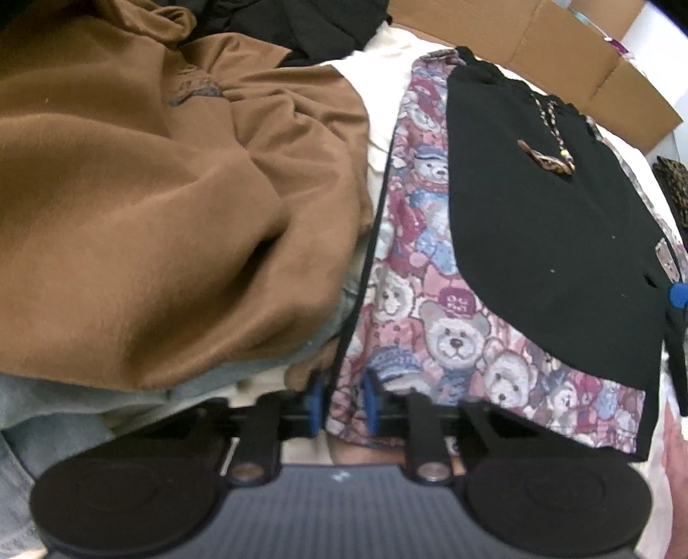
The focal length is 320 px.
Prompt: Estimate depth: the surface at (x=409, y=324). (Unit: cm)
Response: ~17.7 cm.

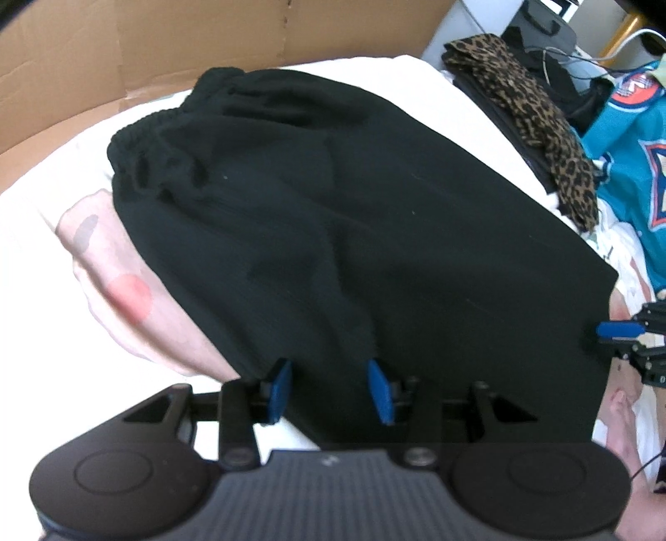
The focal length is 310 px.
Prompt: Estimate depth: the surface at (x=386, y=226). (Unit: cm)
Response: ~20.7 cm.

